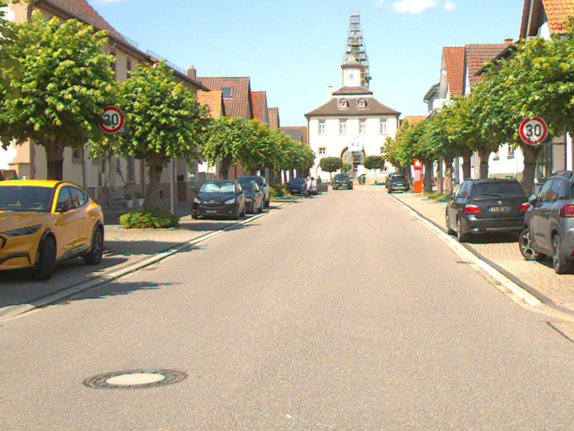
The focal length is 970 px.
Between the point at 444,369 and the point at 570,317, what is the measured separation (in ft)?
13.0

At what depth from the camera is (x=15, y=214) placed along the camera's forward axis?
55.2 feet

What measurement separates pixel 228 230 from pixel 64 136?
35.2ft

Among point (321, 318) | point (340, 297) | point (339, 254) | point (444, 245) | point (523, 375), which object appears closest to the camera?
point (523, 375)

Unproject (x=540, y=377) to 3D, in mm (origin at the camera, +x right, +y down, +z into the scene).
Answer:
(1976, 1203, 7512)

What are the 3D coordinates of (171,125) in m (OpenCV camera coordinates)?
(-3.48, -2.59, 29.90)

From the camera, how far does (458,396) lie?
268 inches

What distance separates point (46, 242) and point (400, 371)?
1026 cm

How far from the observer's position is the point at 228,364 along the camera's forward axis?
814 cm

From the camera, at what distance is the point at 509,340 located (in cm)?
930

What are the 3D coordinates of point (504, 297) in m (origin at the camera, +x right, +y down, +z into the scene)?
(3.01, 1.09, 13.32)

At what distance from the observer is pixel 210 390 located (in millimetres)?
7118

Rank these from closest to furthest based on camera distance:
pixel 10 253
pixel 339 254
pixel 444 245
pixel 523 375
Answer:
pixel 523 375
pixel 10 253
pixel 339 254
pixel 444 245

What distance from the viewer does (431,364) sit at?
8052mm

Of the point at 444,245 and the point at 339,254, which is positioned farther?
the point at 444,245

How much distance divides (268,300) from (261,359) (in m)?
4.29

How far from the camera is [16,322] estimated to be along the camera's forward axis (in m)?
11.9

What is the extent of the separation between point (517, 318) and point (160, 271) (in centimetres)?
922

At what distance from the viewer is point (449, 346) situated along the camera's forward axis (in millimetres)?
8916

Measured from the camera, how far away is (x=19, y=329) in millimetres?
11109

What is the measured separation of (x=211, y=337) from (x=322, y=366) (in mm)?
2118

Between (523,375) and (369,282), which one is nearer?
(523,375)

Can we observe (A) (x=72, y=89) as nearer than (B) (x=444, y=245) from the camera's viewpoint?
Yes
